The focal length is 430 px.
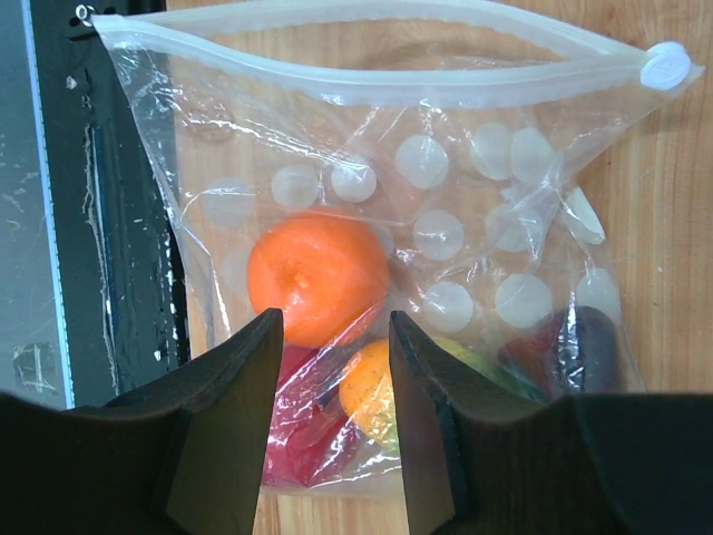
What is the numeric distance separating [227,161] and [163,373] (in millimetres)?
173

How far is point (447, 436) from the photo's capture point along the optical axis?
0.206 ft

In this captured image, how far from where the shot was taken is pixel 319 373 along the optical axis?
0.224m

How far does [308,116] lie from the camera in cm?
26.8

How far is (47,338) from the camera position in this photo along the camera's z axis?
0.377 meters

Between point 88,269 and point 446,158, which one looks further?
point 88,269

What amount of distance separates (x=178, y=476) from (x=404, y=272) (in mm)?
205

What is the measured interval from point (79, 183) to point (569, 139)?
349 mm

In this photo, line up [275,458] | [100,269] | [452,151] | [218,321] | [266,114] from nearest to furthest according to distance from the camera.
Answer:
[275,458]
[452,151]
[266,114]
[218,321]
[100,269]

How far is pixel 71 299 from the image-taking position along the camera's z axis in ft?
1.179

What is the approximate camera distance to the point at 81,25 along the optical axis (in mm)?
318

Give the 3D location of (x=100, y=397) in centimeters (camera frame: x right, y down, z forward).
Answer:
(-21.2, 11.1, 36.0)

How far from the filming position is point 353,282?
0.703 ft

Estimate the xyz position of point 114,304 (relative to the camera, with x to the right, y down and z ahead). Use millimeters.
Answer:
(-192, 32, 345)

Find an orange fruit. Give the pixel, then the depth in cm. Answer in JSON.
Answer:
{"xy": [318, 279], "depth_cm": 21.4}

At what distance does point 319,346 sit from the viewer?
22.1 centimetres

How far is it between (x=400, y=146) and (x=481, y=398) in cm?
19.7

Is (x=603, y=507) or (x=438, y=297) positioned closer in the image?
(x=603, y=507)
